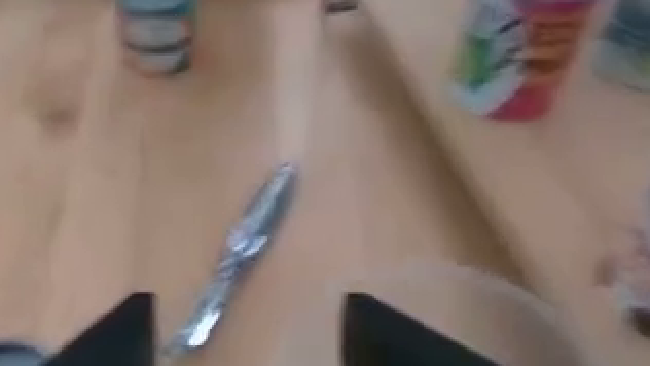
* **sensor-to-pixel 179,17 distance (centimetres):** 47.6
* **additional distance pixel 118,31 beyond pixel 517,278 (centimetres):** 13.6
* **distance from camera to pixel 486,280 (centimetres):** 34.4
